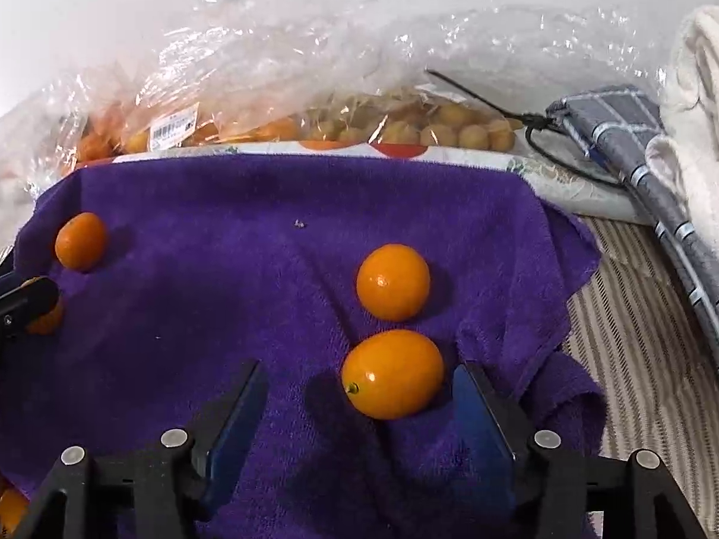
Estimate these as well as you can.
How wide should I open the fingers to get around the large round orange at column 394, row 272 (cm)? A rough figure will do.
3 cm
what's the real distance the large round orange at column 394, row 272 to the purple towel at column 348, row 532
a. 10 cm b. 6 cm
a
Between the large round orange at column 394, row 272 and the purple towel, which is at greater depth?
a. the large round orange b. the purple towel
a
